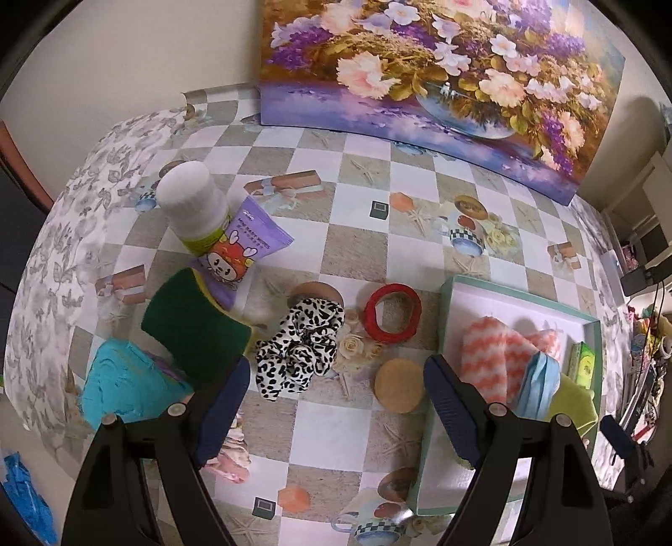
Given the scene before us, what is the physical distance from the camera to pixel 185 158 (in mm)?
308

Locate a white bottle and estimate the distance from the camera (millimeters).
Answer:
[189,198], 161 millimeters

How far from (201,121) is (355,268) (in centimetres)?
39.3

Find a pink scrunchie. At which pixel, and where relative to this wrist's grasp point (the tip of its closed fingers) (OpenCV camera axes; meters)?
(231, 454), offset (-0.085, 0.103, 0.038)

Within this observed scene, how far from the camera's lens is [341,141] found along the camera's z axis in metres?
0.329

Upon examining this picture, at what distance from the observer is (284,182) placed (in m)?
0.294

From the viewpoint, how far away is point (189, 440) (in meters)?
0.060

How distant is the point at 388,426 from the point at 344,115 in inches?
15.51

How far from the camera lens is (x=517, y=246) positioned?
0.934 ft

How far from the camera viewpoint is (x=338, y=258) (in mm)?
260

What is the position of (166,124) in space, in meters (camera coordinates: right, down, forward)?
(-0.329, -0.320, 0.347)

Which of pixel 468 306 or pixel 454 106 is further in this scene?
pixel 454 106

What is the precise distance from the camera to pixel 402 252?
10.54 inches

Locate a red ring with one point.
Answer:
(393, 313)

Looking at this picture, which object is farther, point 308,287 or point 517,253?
point 517,253

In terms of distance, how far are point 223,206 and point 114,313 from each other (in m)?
0.191

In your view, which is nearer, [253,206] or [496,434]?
[496,434]

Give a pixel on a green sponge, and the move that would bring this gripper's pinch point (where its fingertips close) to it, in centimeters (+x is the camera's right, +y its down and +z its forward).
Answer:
(193,324), offset (-11.6, -0.5, 5.7)

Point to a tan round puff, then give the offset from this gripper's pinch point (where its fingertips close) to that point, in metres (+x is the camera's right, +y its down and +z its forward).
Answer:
(399, 384), offset (0.056, 0.048, 0.074)

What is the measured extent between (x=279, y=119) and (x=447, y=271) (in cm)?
32.4

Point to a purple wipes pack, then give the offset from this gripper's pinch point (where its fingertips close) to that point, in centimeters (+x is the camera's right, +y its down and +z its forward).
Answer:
(240, 248), offset (-8.3, -7.0, 8.3)

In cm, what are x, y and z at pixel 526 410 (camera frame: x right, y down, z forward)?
(16.8, 10.7, 16.1)

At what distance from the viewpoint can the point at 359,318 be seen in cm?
23.9
